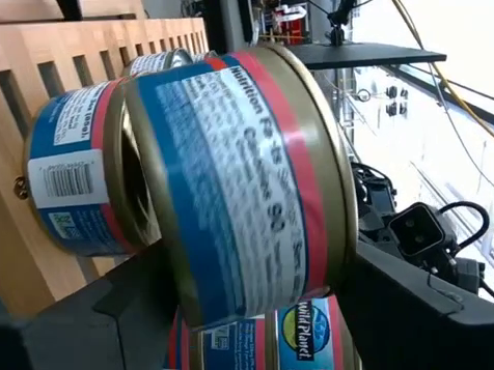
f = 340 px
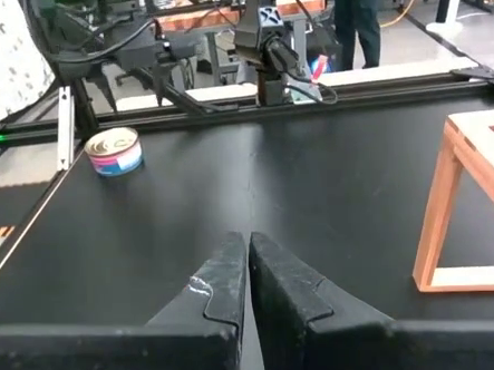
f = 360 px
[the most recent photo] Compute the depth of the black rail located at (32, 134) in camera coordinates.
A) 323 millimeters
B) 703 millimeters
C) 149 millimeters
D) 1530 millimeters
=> B) 703 millimeters
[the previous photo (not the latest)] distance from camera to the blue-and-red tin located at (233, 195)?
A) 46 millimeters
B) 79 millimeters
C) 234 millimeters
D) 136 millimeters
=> B) 79 millimeters
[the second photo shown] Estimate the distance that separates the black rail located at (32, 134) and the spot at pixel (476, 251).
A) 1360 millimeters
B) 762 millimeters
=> B) 762 millimeters
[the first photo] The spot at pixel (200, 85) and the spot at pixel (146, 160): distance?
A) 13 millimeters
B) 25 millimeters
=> B) 25 millimeters
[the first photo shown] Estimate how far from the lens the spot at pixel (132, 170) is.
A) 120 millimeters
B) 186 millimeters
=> A) 120 millimeters
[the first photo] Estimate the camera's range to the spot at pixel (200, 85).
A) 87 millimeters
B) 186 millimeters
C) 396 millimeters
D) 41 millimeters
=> A) 87 millimeters
